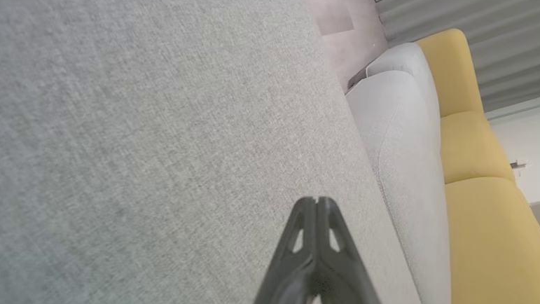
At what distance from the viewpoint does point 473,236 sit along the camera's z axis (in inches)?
45.47

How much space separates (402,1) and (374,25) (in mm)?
517

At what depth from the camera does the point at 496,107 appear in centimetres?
313.2

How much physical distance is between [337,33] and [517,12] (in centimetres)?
213.4

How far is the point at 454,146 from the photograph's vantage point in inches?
77.46

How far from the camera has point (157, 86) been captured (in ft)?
0.50

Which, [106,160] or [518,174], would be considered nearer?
[106,160]

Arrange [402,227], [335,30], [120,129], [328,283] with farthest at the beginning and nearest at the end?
[335,30], [402,227], [120,129], [328,283]

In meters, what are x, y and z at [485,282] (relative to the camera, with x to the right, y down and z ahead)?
(0.650, 0.394, 0.936)

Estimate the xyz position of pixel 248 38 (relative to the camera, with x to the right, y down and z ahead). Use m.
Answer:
(-0.013, -0.070, 0.224)

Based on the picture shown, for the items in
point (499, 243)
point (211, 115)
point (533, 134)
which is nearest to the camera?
point (211, 115)

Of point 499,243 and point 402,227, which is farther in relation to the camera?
point 499,243

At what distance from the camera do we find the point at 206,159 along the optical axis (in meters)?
0.16

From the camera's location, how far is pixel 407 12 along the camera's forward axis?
10.332 ft

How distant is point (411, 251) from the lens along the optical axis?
24.79 inches

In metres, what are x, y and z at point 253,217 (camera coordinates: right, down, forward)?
(-0.008, 0.034, 0.178)

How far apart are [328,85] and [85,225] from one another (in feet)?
0.86

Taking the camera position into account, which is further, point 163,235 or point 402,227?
point 402,227

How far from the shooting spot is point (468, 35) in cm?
302.1

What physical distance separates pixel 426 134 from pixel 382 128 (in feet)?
1.41

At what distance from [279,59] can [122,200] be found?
0.527ft

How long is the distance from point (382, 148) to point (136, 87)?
594 mm

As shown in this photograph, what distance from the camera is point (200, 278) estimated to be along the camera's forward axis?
143mm
